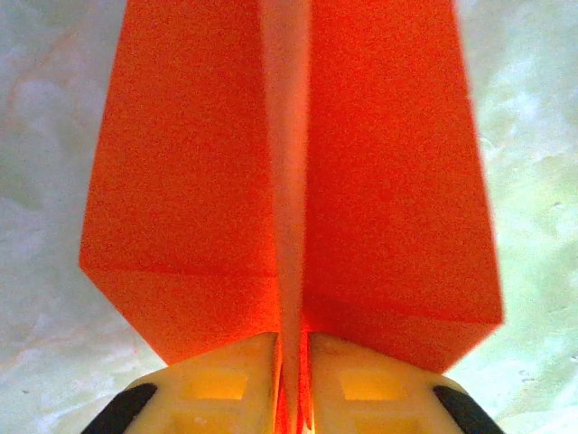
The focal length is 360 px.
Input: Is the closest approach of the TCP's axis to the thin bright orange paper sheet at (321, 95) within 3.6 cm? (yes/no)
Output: No
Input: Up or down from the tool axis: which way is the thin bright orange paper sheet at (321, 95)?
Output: Up
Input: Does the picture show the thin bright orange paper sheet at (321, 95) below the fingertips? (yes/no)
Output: No
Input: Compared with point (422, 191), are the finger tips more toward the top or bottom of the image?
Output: Bottom
